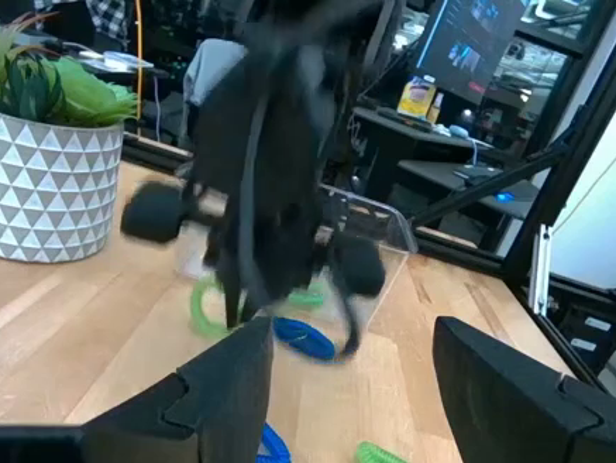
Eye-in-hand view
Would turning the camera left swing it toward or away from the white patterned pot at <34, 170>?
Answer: Toward
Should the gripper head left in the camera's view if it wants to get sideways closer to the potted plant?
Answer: Yes
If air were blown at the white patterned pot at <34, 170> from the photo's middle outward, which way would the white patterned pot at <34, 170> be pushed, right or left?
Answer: Left
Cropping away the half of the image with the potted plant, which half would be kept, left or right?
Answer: Right
